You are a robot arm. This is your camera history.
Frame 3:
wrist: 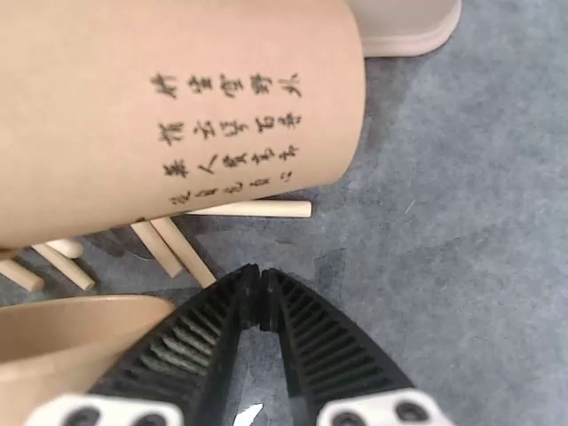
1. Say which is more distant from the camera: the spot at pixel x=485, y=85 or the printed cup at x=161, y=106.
The spot at pixel x=485, y=85.
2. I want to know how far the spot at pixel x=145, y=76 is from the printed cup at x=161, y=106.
6 millimeters.
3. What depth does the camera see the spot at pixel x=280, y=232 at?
145 millimeters.
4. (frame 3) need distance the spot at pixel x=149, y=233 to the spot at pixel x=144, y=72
78 millimeters.
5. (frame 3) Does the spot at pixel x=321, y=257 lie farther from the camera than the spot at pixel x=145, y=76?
Yes.
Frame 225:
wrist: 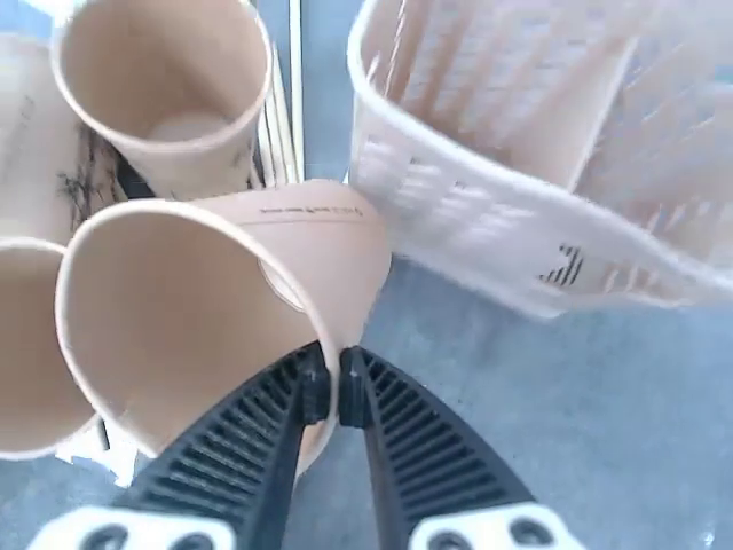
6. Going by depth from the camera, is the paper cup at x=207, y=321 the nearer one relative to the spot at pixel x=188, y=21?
Yes.
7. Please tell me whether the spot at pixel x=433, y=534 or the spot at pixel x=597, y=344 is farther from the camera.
The spot at pixel x=597, y=344.
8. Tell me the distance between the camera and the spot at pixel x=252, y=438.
97 millimeters.
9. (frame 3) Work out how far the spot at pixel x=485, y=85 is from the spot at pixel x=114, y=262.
151 millimeters.
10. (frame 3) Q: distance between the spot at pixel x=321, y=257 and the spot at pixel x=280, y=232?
17 millimeters.
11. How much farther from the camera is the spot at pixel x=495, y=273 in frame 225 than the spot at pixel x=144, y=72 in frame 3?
170 millimeters.
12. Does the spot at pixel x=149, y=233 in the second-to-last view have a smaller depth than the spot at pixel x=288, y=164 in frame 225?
Yes.
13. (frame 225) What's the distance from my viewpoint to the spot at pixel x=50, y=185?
220 millimeters.
